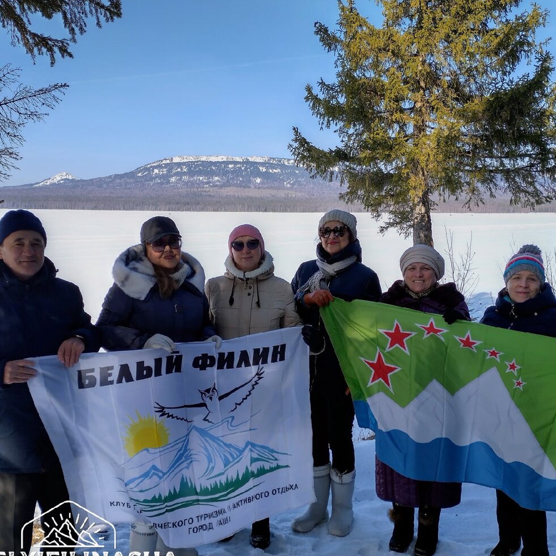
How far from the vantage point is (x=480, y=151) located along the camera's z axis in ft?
32.1

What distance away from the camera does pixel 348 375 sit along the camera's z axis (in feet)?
10.8

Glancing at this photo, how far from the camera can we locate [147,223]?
9.69ft

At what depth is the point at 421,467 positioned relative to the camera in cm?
303

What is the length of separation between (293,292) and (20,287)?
176 centimetres

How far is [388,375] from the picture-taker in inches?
125

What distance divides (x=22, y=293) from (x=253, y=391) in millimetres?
1539

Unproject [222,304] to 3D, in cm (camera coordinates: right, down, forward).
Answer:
(-39, 19, 328)

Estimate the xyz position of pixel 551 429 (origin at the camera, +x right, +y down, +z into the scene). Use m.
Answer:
(1.68, 0.93, 2.84)

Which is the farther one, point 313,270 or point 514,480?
point 313,270

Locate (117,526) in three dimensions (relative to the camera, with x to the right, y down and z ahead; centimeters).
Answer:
(-133, 206, 380)

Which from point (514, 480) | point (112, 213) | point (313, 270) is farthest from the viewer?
point (112, 213)

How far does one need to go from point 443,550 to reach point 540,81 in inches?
355

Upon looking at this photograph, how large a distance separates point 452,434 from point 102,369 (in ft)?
7.46

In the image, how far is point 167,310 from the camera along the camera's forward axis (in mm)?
2964

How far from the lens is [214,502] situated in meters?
2.99

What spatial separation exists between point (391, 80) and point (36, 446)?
9.48m

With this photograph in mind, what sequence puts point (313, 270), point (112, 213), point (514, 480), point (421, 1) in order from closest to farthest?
point (514, 480)
point (313, 270)
point (421, 1)
point (112, 213)

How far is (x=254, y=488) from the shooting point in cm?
313

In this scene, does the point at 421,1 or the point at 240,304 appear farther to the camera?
the point at 421,1

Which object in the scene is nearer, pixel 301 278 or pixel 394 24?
pixel 301 278

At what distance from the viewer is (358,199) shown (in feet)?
36.1

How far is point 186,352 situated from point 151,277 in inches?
20.4
